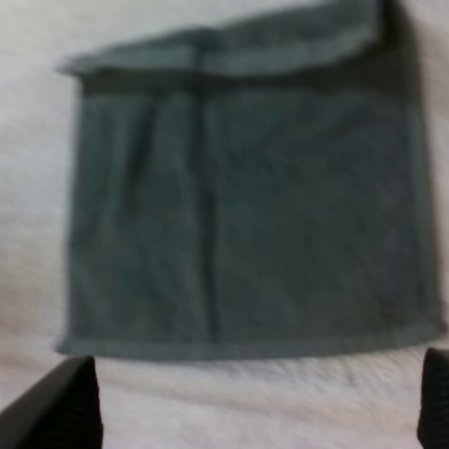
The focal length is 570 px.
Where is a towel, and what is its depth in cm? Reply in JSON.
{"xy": [250, 207], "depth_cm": 36.5}
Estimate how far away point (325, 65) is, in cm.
35.6
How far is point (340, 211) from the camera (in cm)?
33.6
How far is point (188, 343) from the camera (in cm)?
39.4
